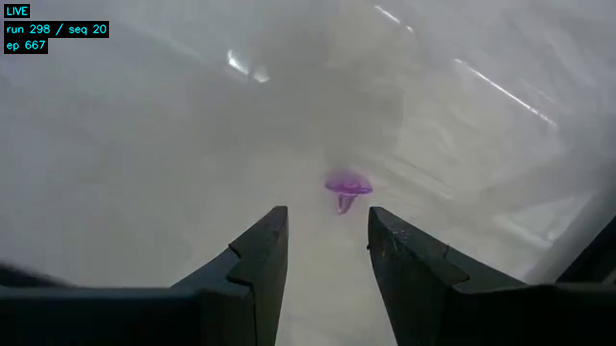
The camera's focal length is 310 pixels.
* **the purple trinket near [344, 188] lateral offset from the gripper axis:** right by 0.009 m
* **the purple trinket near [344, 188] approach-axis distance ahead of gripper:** 0.057 m
